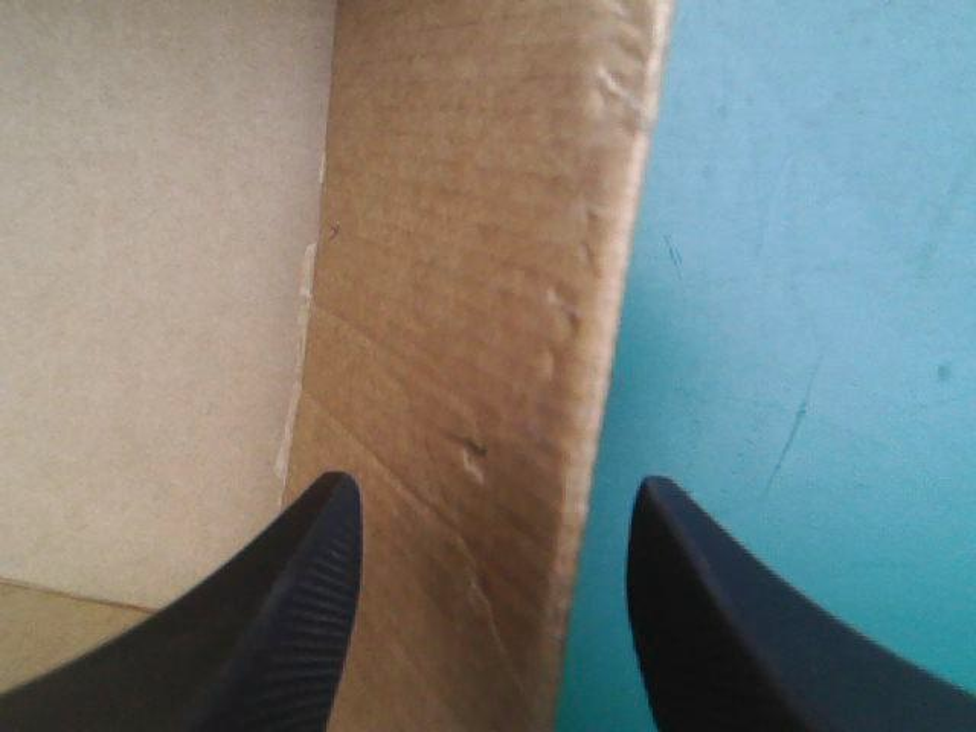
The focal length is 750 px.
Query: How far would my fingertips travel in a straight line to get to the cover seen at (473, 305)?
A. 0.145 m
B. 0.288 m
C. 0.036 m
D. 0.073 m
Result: C
